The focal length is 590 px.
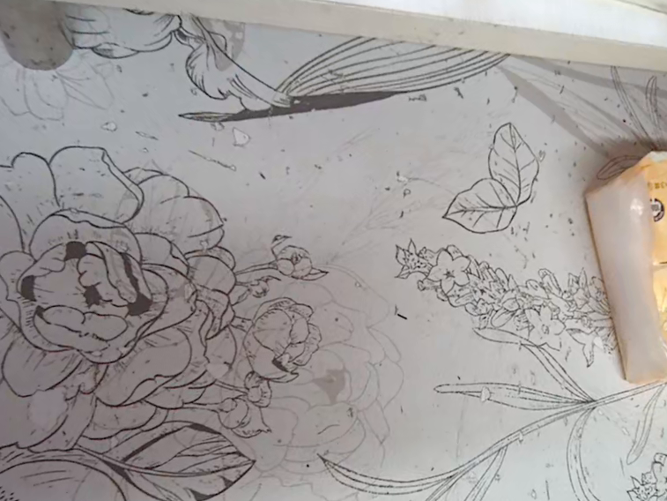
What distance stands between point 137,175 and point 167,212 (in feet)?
0.06

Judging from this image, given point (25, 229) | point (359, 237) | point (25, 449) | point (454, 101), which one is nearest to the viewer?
point (25, 449)

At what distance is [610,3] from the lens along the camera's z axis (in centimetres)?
24.9

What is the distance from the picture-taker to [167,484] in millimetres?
222

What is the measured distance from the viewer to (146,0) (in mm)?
215

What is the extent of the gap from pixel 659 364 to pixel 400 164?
0.490 feet

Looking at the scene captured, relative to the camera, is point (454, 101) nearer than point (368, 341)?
No

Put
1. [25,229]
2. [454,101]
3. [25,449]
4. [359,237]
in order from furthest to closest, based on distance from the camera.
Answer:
[454,101]
[359,237]
[25,229]
[25,449]

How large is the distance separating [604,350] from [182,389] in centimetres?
19.1

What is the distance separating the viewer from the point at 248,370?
23.9 cm

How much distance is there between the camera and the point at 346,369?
0.807 ft

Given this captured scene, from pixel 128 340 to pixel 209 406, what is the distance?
0.04 m

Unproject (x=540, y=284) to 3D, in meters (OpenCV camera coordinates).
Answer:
(0.101, 0.015, 0.276)

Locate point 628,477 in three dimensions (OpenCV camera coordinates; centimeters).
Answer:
(14.0, 10.1, 25.3)

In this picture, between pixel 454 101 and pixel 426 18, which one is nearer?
pixel 426 18

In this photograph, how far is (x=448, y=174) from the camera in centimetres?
28.4

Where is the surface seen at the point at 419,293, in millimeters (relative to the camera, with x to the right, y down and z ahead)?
(39, 18, 262)

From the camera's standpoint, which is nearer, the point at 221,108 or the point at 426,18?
the point at 426,18

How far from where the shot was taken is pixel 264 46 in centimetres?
28.4

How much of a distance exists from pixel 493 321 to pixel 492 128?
0.309ft

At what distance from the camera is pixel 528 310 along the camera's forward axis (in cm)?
27.0

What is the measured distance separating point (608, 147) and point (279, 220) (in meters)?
0.18

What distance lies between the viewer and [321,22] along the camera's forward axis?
22.8 centimetres
